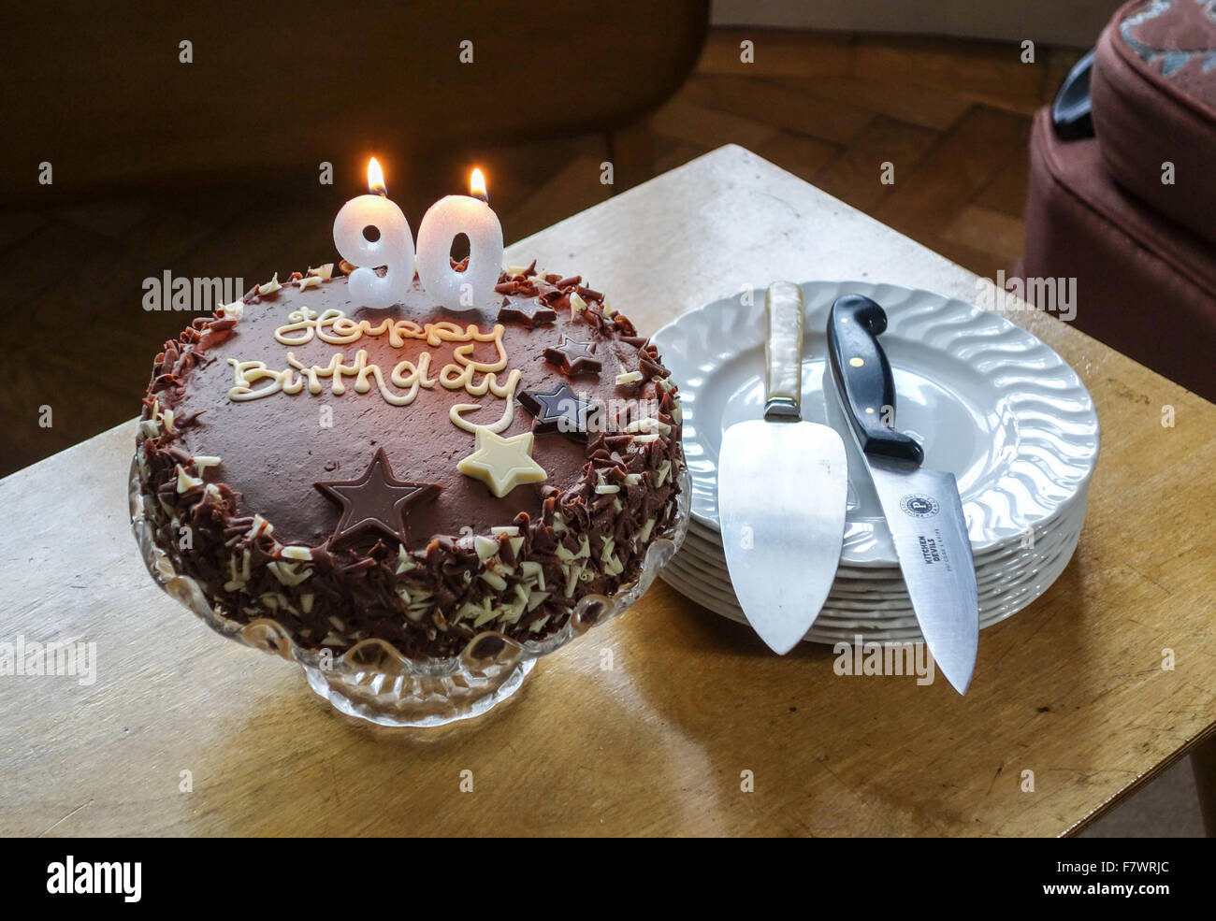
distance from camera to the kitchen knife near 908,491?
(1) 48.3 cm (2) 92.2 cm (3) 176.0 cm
(2) 92.2 cm
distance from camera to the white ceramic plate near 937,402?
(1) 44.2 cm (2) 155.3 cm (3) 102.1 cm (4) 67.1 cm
(3) 102.1 cm
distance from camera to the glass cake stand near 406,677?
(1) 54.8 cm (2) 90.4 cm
(2) 90.4 cm
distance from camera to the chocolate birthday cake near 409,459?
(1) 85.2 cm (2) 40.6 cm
(1) 85.2 cm
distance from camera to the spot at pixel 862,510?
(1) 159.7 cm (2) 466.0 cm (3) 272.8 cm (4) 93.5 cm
(4) 93.5 cm
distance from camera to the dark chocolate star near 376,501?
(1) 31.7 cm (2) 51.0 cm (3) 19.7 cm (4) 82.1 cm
(4) 82.1 cm
